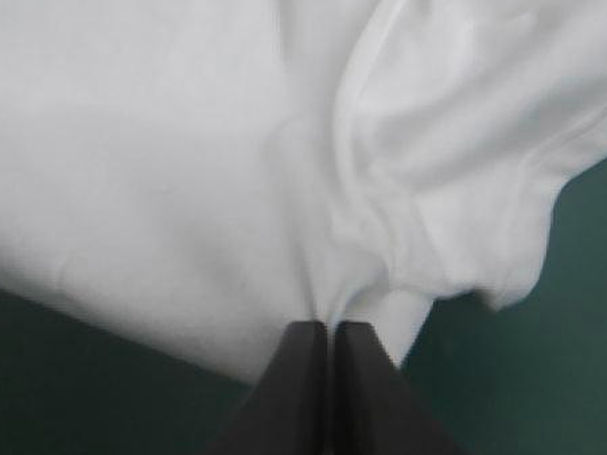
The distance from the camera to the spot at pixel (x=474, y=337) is 9 in.
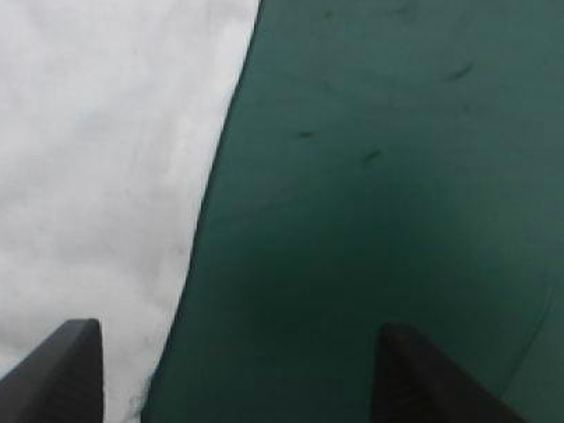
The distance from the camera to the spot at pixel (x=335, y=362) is 8 in.
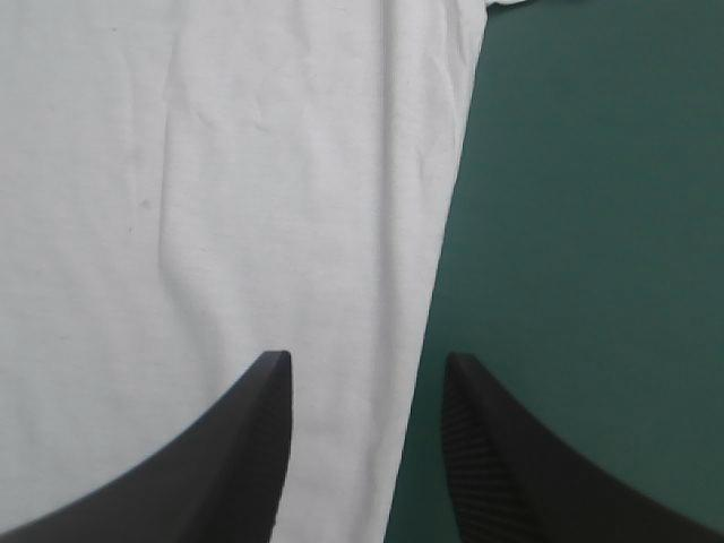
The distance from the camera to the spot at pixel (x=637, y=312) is 10 in.
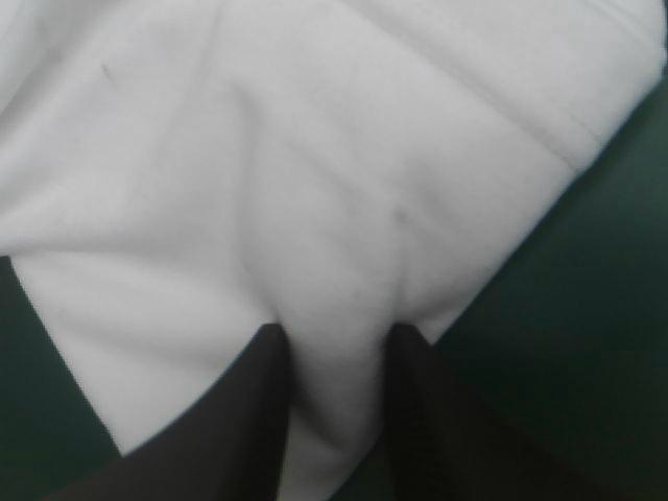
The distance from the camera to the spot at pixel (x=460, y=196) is 4 in.
